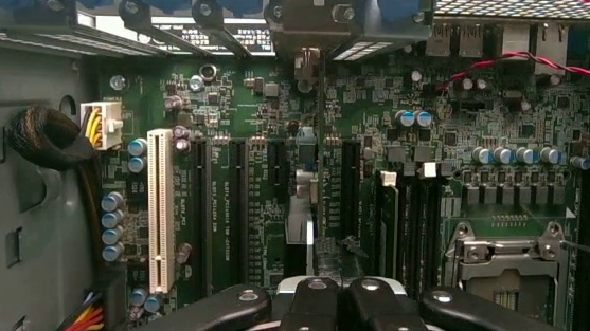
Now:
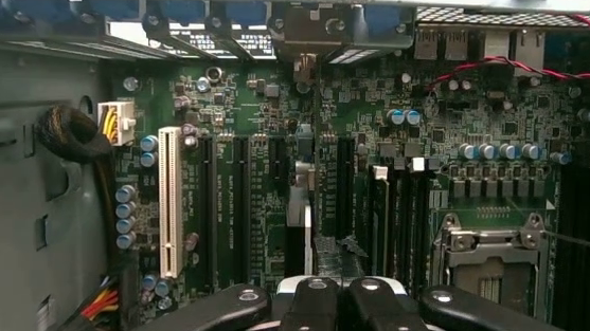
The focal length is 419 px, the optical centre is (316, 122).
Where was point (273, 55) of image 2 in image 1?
[273, 51]
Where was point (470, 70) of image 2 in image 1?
[486, 67]
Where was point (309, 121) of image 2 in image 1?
[312, 123]
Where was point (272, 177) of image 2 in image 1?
[272, 183]
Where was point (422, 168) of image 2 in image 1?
[433, 174]
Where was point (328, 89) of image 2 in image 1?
[332, 88]
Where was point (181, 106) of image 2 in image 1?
[172, 106]
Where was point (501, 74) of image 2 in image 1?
[518, 72]
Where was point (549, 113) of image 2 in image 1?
[569, 114]
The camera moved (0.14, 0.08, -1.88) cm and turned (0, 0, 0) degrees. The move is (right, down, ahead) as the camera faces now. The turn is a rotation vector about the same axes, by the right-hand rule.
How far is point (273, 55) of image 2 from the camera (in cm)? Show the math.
In image 1: (273, 51)
Lens distortion: small
Without the rotation = (273, 51) rotated by (0, 0, 0) degrees = (273, 51)
Shift in y = 51 - 55 = -4 px, too small to triangulate
Estimated depth ≈ 24.1 cm
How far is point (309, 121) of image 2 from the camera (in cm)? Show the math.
In image 1: (312, 123)
Lens distortion: small
Without the rotation = (312, 123) rotated by (0, 0, 0) degrees = (312, 123)
Shift in x = 312 - 309 = 3 px, too small to triangulate
Estimated depth ≈ 24.9 cm
